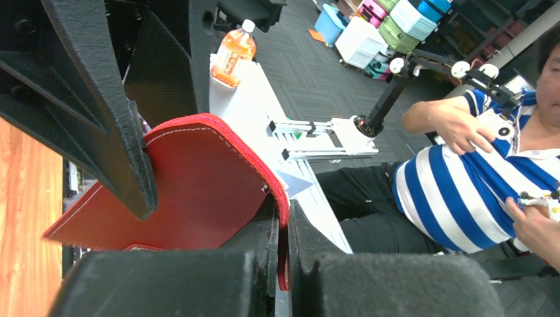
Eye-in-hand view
How long is the orange bottle at x=238, y=47?
Answer: about 7.9 in
I need the actual distance from the red cover at x=212, y=175 to the orange bottle at x=238, y=47, not the on-screen one.
Answer: about 29.9 in
Looking at the orange bottle at x=238, y=47, how wide is it?
Answer: about 3.9 in
